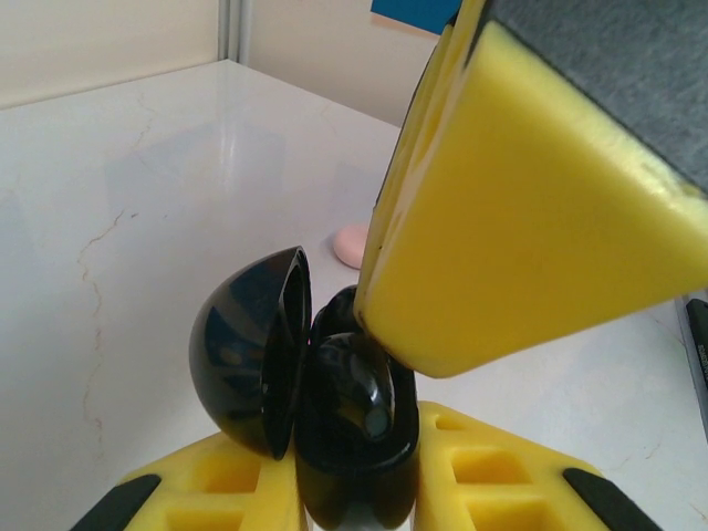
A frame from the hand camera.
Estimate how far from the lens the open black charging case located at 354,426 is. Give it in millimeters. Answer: 64 mm, roughly.
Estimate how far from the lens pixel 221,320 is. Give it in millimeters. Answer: 67 mm, roughly.
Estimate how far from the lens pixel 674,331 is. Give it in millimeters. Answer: 412 mm, roughly.
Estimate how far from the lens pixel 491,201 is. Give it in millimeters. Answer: 44 mm, roughly.
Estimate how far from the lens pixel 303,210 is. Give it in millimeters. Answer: 431 mm, roughly.
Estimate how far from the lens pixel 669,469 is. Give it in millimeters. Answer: 290 mm, roughly.
